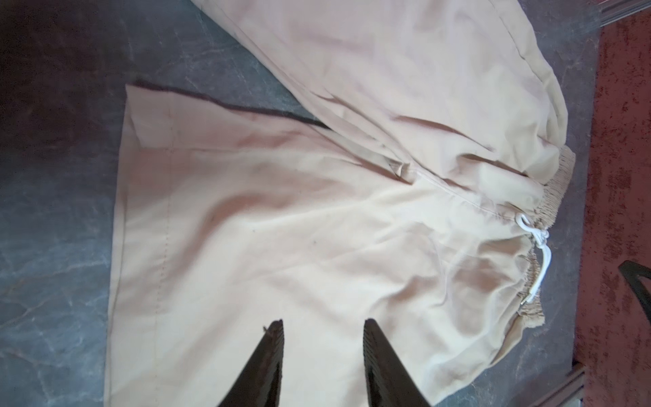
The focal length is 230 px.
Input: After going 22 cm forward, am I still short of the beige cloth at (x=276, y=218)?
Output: No
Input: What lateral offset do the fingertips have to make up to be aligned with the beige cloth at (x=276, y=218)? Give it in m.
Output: 0.036 left
